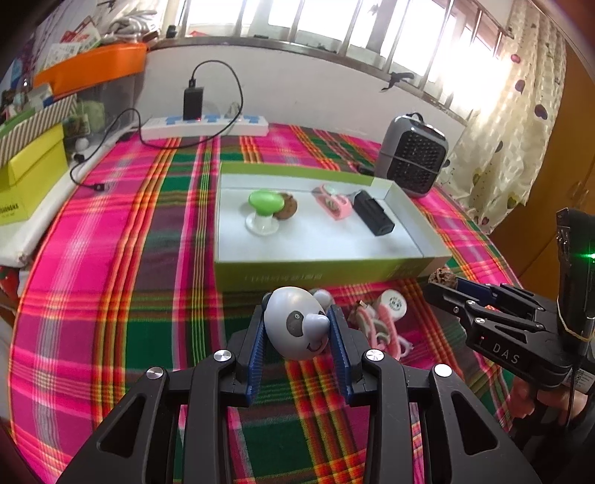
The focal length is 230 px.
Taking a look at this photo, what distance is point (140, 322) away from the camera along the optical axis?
0.131 meters

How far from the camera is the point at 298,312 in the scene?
0.348 ft

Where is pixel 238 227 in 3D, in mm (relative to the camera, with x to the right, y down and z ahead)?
(-56, -25, 215)

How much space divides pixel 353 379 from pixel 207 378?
50 mm

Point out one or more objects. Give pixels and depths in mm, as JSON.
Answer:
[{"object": "grey panda-faced ball toy", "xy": [296, 324], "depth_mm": 103}, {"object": "green box", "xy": [316, 276], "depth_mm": 173}]

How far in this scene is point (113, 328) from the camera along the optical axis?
12.0 cm

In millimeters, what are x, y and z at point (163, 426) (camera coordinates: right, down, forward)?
(-41, 53, 46)

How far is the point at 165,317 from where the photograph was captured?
140mm

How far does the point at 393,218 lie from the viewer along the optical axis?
11.62 inches

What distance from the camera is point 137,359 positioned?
0.372ft

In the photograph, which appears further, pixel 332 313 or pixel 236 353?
pixel 332 313

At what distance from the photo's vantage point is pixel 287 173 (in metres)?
0.259

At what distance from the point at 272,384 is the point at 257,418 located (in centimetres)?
2.6

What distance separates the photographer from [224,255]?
0.187m

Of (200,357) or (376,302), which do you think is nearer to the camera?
(200,357)

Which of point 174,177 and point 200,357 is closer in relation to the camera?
point 200,357

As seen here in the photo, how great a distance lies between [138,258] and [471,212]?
1.021 metres

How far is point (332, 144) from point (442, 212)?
0.906ft
